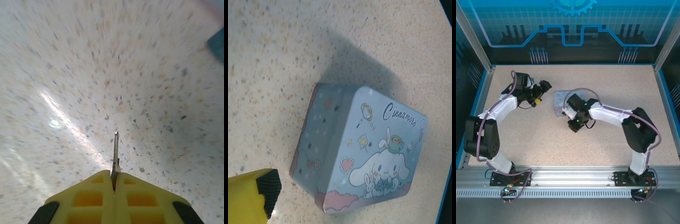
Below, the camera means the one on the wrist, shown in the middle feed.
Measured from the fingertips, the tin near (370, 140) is 10.2cm away.
